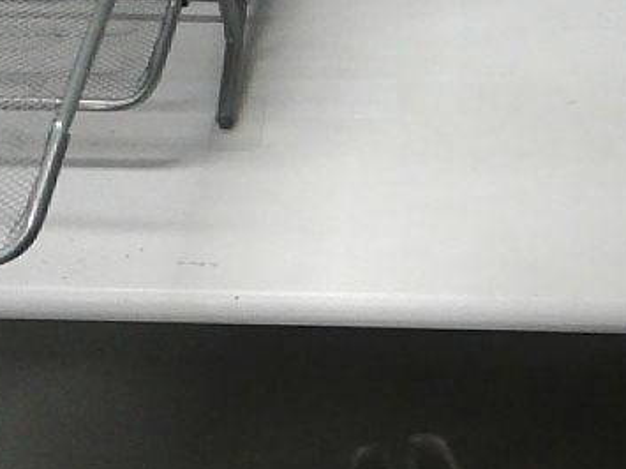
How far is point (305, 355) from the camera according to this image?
1.150 m

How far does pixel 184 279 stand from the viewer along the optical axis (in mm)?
449

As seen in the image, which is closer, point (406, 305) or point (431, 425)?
point (406, 305)

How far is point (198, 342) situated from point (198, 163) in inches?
27.54

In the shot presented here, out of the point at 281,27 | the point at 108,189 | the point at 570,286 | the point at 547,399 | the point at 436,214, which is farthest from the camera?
the point at 547,399

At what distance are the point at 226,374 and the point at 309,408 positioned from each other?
12.3 cm

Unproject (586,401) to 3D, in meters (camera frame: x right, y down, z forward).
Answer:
(0.368, 0.224, 1.137)

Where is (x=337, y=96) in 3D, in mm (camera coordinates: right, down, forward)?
(15, -80, 508)

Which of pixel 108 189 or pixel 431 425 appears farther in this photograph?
pixel 431 425

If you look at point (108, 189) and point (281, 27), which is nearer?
point (108, 189)

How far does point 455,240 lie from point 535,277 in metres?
0.045

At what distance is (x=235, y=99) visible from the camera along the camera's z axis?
506 millimetres

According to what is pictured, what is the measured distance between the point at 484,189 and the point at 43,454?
0.963 meters

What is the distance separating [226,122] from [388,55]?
0.347 ft

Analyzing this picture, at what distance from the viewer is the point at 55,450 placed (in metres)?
1.236

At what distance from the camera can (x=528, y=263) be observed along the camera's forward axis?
16.86 inches

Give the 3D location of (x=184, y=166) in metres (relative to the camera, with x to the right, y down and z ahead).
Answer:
(-0.070, -0.037, 0.490)

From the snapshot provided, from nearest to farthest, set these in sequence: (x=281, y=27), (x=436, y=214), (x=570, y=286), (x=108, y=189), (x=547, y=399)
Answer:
(x=570, y=286), (x=436, y=214), (x=108, y=189), (x=281, y=27), (x=547, y=399)

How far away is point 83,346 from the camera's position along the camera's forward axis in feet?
3.885

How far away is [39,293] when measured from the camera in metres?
0.454

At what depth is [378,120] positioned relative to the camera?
494 millimetres

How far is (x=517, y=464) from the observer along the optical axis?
3.637 feet

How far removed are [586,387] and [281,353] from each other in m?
0.416
